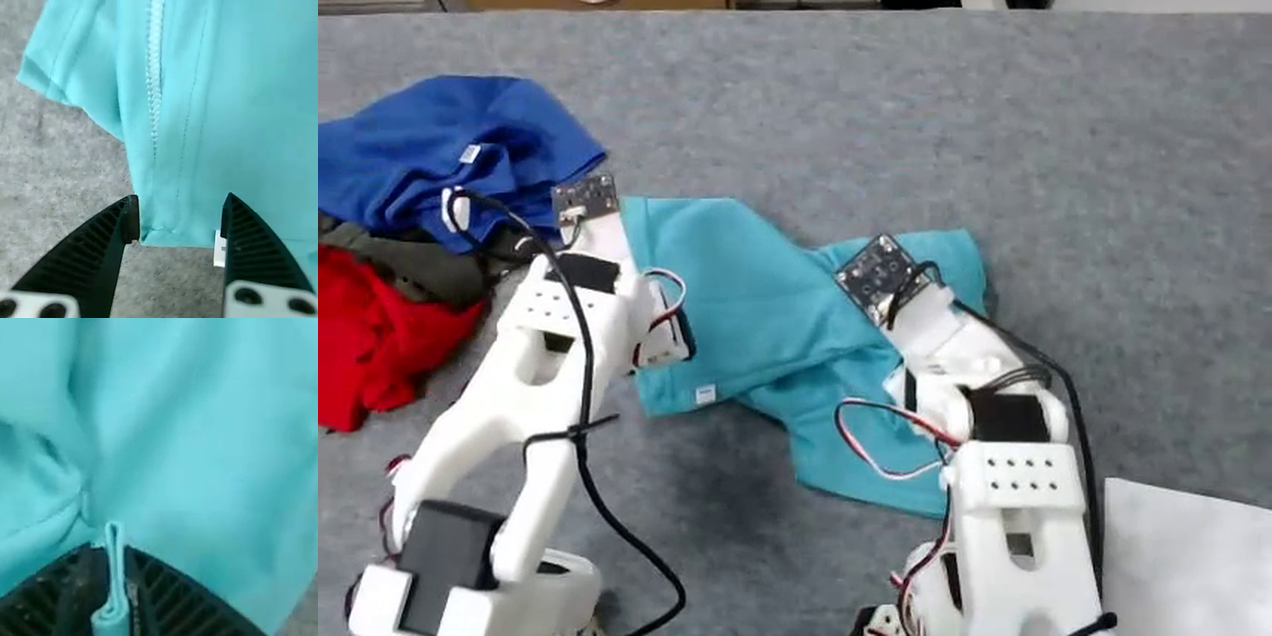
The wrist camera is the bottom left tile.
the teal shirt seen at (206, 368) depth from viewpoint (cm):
16.5
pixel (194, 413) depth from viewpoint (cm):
16.4
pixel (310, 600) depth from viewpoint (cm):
20.6
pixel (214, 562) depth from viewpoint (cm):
16.3
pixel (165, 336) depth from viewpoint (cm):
16.2
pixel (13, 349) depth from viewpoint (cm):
14.8
